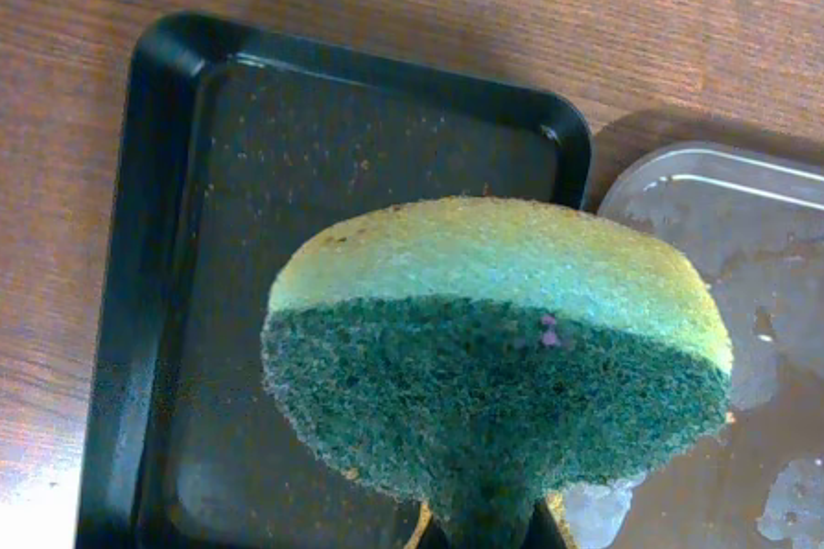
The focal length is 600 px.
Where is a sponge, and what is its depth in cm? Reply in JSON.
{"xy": [498, 358], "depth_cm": 7.0}
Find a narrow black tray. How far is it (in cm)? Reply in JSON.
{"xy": [294, 131], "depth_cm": 27.9}
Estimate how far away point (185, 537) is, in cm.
30.4
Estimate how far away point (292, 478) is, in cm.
30.3
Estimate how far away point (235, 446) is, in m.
0.299
